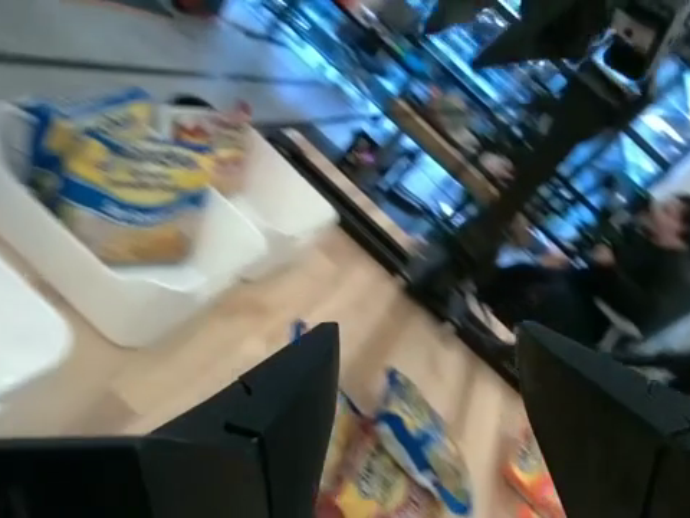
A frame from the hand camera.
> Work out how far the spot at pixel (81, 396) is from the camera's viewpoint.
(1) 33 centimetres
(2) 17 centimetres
1
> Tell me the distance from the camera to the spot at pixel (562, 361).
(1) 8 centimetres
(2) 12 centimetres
1
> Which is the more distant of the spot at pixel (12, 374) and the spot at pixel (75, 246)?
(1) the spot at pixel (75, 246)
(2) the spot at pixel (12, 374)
1
